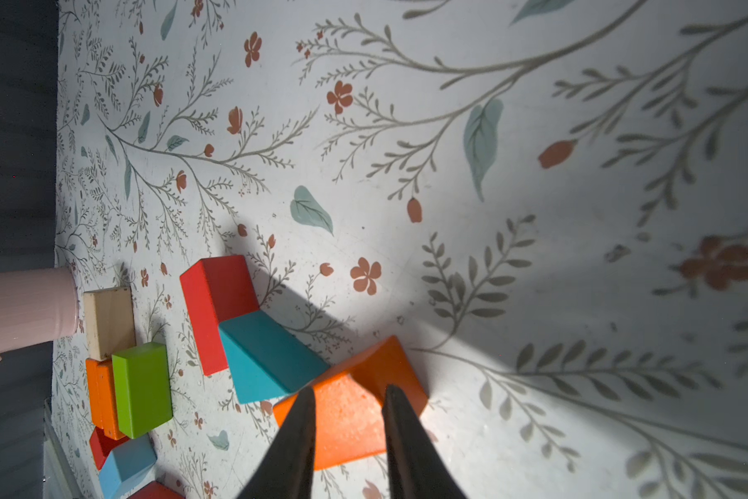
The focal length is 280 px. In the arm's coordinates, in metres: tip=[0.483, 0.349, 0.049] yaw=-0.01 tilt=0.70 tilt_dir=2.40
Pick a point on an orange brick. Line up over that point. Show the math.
Orange brick: at (345, 431)
Where the gripper would land: (363, 396)
Offset right in the picture ≈ -0.008 m
Offset up in the picture ≈ -0.016 m
Picture right, in the arm's axes = (cos(yaw), sin(yaw)) = (cos(-0.01), sin(-0.01)) = (1.000, -0.010)
Picture up, in the arm's axes = (-sin(yaw), cos(yaw)) = (0.010, 1.000)
Move = offset right × picture right + offset up × picture up = -0.008 × (1.000, -0.010) + (-0.016) × (0.010, 1.000) = (-0.008, -0.016) m
New position = tip + move = (0.483, 0.349) + (-0.008, -0.016) = (0.475, 0.333) m
Distance to move = √((-0.008)² + (-0.016)²) = 0.018 m
Lined up already (within 0.02 m)? 0.018 < 0.02, so yes
